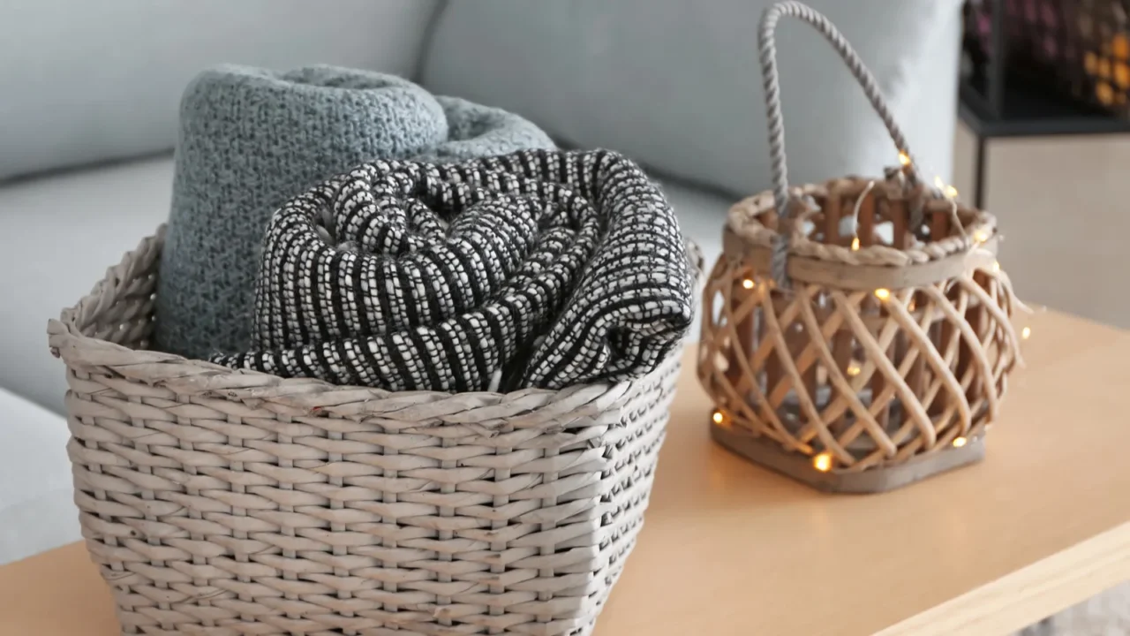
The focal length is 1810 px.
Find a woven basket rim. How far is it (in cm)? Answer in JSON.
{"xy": [310, 387], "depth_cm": 96.1}
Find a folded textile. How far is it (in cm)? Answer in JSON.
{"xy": [471, 276], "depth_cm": 101.4}
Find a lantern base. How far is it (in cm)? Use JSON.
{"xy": [844, 479], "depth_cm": 120.5}
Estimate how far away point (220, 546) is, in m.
1.003
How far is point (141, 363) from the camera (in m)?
0.977
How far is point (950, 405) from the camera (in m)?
1.193
